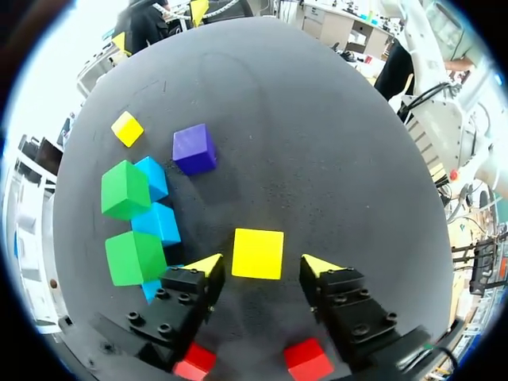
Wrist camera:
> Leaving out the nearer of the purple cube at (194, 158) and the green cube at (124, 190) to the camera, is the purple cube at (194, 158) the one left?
Yes.
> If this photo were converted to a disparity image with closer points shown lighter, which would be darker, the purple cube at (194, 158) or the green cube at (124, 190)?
The purple cube.
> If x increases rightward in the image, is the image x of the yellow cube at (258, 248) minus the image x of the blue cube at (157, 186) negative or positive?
Positive.
